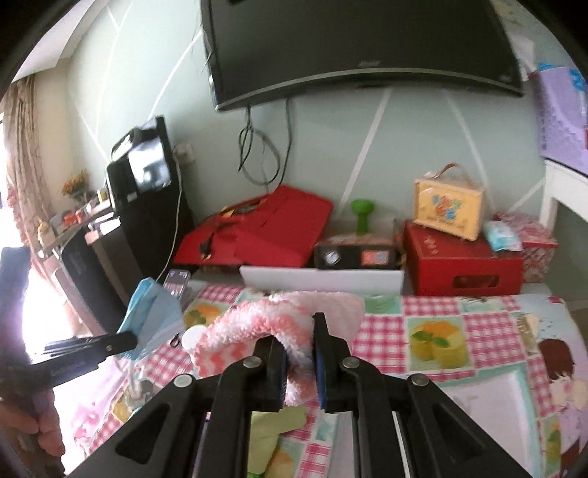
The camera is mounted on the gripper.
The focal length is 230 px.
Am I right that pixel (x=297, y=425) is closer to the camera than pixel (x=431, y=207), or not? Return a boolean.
true
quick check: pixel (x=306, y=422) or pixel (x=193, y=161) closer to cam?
pixel (x=306, y=422)
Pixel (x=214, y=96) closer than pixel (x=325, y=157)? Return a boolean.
true
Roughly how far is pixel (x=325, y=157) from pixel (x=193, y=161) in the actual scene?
21.8 in
